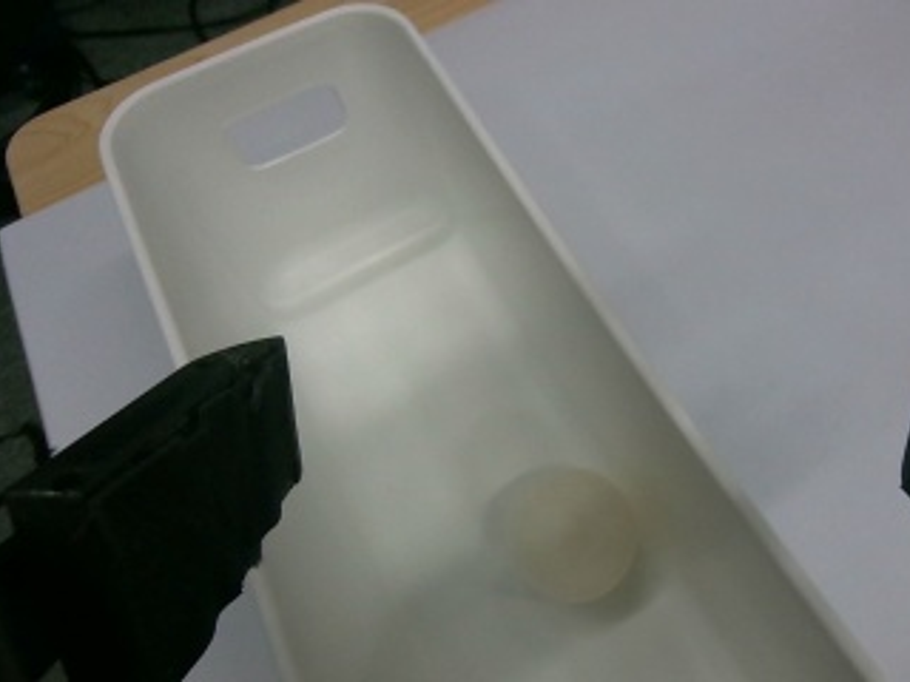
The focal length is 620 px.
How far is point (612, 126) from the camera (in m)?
0.29
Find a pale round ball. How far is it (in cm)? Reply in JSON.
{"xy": [561, 535], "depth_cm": 21.2}
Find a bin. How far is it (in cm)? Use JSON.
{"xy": [368, 328], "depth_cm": 25.1}
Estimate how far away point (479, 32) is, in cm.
32.2
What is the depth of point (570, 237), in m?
0.26
